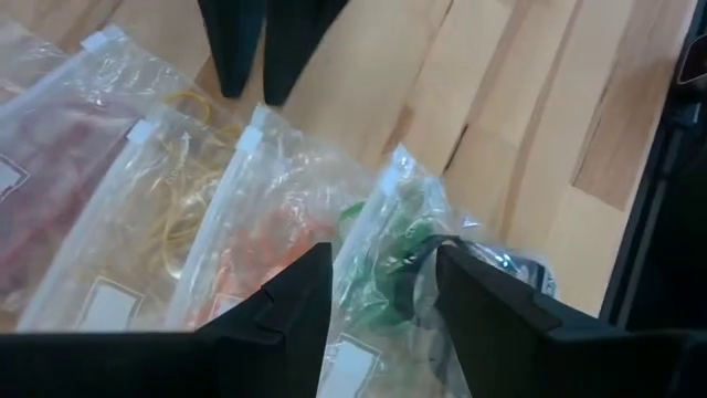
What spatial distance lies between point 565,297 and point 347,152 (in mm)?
184

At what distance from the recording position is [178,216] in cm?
20.5

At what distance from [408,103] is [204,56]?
0.474ft

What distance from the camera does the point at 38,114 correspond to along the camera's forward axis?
21.2cm

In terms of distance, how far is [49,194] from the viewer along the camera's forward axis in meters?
0.202

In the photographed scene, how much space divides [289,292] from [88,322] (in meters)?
0.174

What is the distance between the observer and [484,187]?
0.256 metres

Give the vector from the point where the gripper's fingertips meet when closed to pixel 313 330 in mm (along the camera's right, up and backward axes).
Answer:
(-19, -8, 35)

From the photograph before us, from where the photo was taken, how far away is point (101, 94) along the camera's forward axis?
0.732 ft

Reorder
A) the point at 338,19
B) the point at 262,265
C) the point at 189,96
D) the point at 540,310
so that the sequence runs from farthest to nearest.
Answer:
the point at 338,19 → the point at 189,96 → the point at 262,265 → the point at 540,310

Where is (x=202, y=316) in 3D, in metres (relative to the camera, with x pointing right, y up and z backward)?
(-0.083, -0.062, -0.194)

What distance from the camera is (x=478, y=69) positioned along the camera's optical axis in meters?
0.270

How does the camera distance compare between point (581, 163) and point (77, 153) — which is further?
point (581, 163)

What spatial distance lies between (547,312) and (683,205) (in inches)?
11.63

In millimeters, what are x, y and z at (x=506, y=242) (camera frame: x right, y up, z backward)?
(106, -29, -252)

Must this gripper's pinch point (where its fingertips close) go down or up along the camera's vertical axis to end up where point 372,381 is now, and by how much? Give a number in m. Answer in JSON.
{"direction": "down", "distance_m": 0.089}

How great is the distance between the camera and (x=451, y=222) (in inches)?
9.72

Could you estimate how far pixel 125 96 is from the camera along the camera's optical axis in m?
0.226

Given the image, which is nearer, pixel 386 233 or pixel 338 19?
pixel 386 233

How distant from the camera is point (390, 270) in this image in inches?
8.70

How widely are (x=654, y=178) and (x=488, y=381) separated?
287mm

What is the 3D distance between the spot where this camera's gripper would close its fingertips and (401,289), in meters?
0.116

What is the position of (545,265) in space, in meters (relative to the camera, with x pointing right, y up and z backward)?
(0.134, -0.045, -0.252)

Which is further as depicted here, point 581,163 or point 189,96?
point 581,163

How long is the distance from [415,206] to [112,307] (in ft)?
0.597

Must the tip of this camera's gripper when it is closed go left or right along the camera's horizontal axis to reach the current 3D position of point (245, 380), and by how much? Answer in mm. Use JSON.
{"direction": "left", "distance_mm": 23}

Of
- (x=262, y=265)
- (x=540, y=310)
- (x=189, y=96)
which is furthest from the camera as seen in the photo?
(x=189, y=96)
